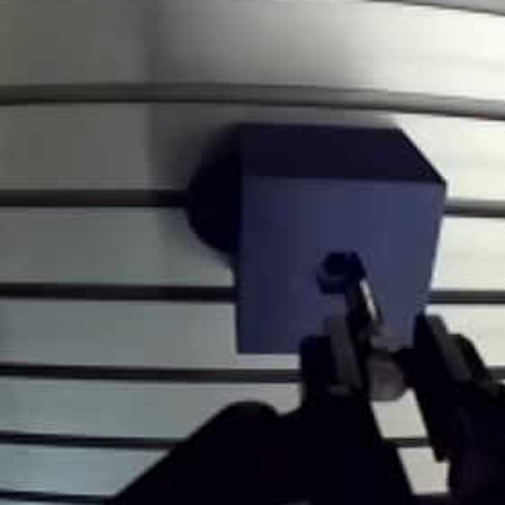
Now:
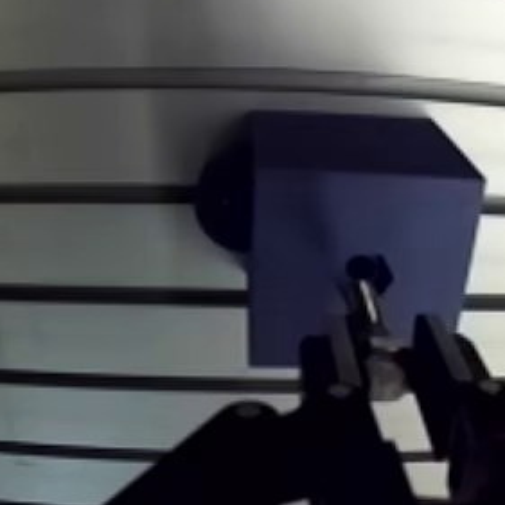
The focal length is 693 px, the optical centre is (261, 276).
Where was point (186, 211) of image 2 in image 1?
[178, 214]
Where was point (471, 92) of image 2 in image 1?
[439, 105]
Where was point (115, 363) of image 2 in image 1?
[112, 356]
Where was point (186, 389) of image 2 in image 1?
[180, 379]
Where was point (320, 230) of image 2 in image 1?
[302, 231]
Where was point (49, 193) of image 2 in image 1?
[52, 198]
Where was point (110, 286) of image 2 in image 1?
[107, 284]
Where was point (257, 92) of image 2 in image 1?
[244, 106]
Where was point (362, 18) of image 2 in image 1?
[338, 39]
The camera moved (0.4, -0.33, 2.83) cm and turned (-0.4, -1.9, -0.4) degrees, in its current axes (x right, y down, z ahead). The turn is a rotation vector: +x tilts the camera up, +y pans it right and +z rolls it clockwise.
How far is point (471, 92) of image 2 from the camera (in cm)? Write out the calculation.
In image 1: (439, 105)
Lens distortion: too large to triangulate
Depth ≈ 27.4 cm
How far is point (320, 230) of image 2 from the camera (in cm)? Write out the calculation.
In image 1: (302, 231)
Lens distortion: small
Corrected for the turn = (302, 231) rotated by (0.4, 1.9, 0.4) degrees = (325, 226)
Parallax in x = 325 - 320 = 5 px, too small to triangulate
Depth ≈ 22.0 cm
